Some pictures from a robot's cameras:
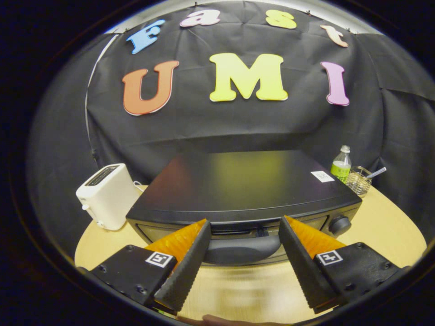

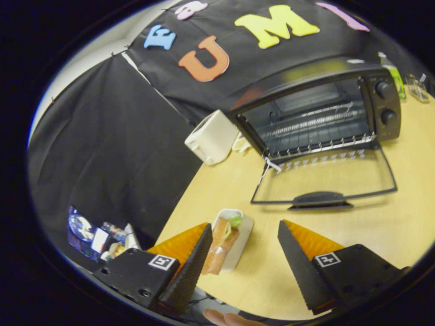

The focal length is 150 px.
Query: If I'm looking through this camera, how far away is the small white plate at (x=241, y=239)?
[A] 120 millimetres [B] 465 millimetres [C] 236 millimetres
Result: C
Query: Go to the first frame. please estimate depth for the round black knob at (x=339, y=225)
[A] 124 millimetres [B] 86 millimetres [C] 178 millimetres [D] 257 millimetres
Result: A
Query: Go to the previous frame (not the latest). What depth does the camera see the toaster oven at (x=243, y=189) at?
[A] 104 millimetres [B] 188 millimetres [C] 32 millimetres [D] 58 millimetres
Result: B
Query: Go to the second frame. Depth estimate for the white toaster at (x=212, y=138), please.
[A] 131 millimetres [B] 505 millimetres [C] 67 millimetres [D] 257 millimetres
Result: B
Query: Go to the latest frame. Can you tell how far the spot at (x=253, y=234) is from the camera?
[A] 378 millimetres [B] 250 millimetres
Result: B
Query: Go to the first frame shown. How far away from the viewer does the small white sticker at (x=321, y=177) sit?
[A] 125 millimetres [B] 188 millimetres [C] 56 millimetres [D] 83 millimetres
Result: B
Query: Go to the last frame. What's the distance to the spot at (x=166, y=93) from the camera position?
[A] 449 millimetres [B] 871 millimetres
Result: B
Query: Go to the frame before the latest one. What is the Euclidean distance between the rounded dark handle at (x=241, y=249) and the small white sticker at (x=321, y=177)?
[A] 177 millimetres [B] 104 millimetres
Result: A
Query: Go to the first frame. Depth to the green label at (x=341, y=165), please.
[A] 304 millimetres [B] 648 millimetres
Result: A
